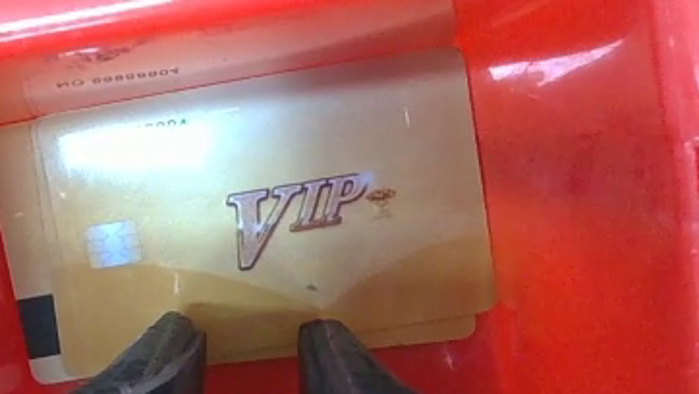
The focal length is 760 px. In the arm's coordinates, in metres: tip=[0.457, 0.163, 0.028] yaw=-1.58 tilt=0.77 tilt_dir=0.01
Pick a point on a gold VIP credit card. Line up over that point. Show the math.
Gold VIP credit card: at (255, 207)
Going straight down, the gripper lands at: (248, 336)
Offset right in the image: about 0.002 m
Offset up in the image: about 0.025 m
Image right, in the arm's axes = (cos(yaw), sin(yaw)) = (cos(-1.58), sin(-1.58)) = (-0.009, -1.000)
Image up, in the arm's axes = (-sin(yaw), cos(yaw)) = (1.000, -0.009)
Move = offset right * image right + offset up * image up = 0.002 * (-0.009, -1.000) + 0.025 * (1.000, -0.009) = (0.025, -0.002) m
Target = tip + move = (0.457, 0.163) + (0.025, -0.002) = (0.482, 0.161) m
Distance to move = sqrt(0.025^2 + (-0.002)^2) = 0.025 m
Already lined up (within 0.02 m)? 0.025 >= 0.02, so no
